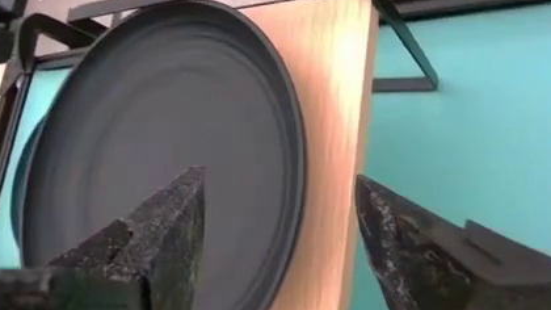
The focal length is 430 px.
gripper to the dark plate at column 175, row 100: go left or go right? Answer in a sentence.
For alignment with the dark plate at column 175, row 100, the direction of travel is left.
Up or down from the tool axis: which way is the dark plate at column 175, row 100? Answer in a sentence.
To aim directly at the dark plate at column 175, row 100, the end effector must shift, in its own frame, down.
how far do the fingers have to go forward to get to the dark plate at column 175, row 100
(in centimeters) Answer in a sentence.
The dark plate at column 175, row 100 lies ahead of the gripper tips, along the gripper axis, by 13.5 cm.
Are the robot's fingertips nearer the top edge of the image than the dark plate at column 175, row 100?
No.
